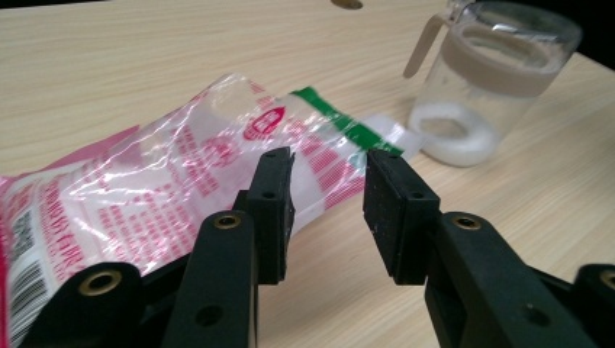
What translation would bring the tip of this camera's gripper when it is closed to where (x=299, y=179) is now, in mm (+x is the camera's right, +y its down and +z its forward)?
(-14, 0, 52)

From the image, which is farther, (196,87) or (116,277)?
(196,87)

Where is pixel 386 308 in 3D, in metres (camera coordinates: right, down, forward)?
(0.046, 0.079, 0.184)

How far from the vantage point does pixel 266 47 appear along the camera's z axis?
358 millimetres

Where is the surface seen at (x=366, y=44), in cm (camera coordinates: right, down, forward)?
(7.3, -16.3, 39.3)

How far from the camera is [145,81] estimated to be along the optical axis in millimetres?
291

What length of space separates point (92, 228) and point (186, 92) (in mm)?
177

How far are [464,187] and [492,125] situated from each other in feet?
0.172

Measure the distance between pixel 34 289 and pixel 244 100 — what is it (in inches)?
5.35

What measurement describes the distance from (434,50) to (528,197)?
0.236m

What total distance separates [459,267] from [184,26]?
0.398 metres

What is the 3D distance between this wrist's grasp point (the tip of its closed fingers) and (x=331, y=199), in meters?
0.045

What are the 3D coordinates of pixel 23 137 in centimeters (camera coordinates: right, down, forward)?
(-21.1, -2.8, 23.2)

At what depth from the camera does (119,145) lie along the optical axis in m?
0.164

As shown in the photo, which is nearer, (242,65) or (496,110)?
(496,110)

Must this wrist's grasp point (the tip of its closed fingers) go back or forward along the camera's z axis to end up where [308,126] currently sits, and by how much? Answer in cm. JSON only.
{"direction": "forward", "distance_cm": 6.8}

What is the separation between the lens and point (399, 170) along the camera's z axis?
93 millimetres

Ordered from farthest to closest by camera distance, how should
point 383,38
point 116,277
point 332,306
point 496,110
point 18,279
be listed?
point 383,38 → point 496,110 → point 332,306 → point 18,279 → point 116,277

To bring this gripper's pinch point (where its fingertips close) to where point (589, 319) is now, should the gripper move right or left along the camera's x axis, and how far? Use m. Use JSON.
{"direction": "right", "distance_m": 0.041}

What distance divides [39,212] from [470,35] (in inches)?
10.65

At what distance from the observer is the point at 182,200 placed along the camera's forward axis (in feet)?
0.536

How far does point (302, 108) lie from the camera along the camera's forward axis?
0.186 meters

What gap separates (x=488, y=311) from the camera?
2.00 inches

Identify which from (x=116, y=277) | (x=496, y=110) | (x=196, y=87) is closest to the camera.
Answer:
(x=116, y=277)

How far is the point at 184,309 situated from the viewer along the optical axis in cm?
5.1

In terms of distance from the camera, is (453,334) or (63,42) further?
(63,42)

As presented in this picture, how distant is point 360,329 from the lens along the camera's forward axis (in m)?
0.175
